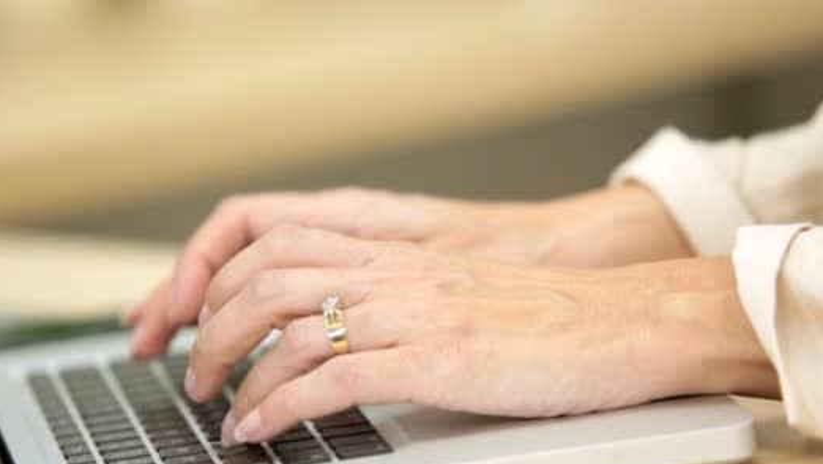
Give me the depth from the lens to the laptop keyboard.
33.6 inches
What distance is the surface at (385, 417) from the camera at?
32.8 inches
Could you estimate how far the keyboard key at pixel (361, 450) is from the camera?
31.4 inches
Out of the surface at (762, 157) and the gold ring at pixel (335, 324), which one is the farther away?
The surface at (762, 157)
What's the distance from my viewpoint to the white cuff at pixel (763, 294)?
31.9 inches
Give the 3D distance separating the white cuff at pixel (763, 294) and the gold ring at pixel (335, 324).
5.5 inches
